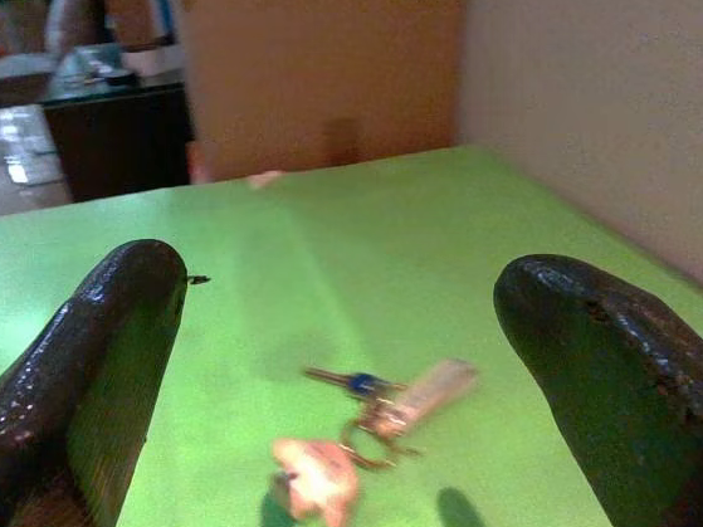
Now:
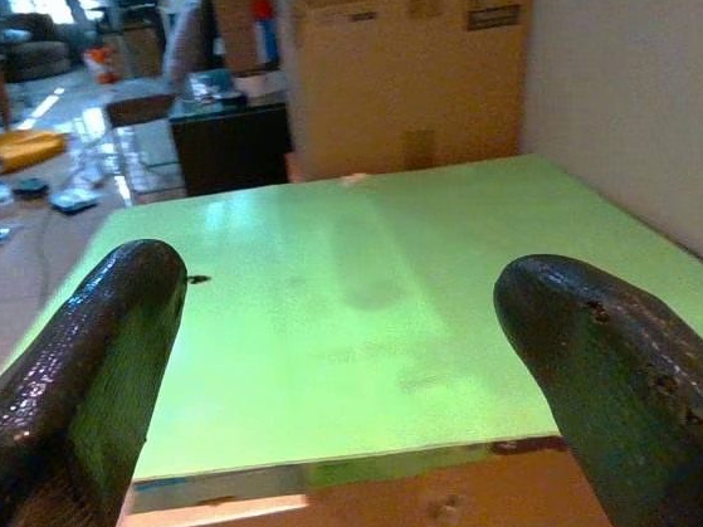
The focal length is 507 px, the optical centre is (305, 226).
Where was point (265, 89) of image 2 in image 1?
[161, 67]
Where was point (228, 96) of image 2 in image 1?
[115, 74]
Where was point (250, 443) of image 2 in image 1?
out of view
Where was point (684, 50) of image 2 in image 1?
[669, 21]
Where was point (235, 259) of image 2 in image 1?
hidden
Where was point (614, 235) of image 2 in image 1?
[580, 249]
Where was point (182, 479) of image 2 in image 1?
out of view
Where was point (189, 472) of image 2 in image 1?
out of view
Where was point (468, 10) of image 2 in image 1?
out of view
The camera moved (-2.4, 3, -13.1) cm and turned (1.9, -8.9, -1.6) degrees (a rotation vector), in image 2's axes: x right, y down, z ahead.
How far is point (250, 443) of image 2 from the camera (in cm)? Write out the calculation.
Same point in image 1: out of view, so can't triangulate
Depth ≈ 32.8 cm
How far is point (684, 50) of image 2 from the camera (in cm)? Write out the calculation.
Same point in image 1: (669, 21)
Lens distortion: small
With the camera's turn undone = (669, 21) rotated by (-1.9, 8.9, 1.6) degrees = (805, 26)
Disparity in x = 805 - 684 = 121 px
Pixels from centre = 805 - 305 = 500 px
Depth = (focal length × move right - pixels from centre × move ahead) / disparity = (507 × (-2.4) - 500 × (-13.1)) / 121 = (-1216.8 - (-6550)) / 121 = 5333.2 / 121 = 44.1 cm
